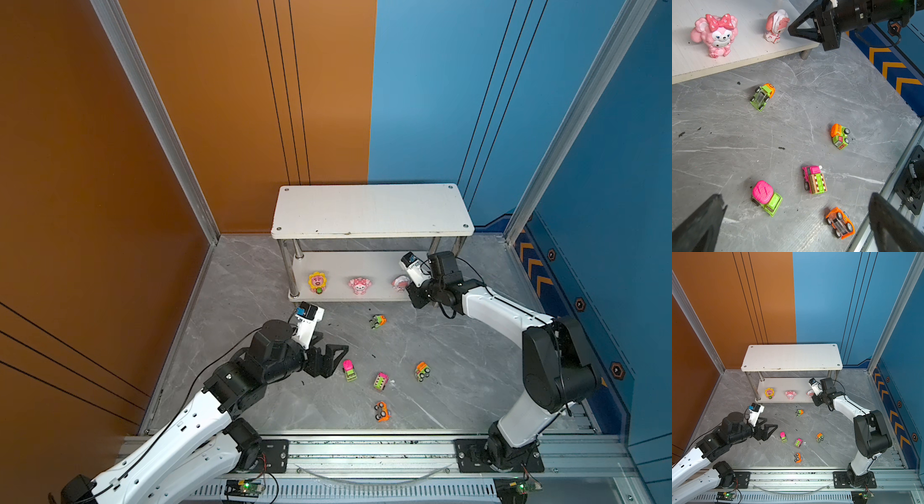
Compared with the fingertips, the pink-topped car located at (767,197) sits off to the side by 40 millimetres left.
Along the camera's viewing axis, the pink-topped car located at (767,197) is 239 millimetres out.
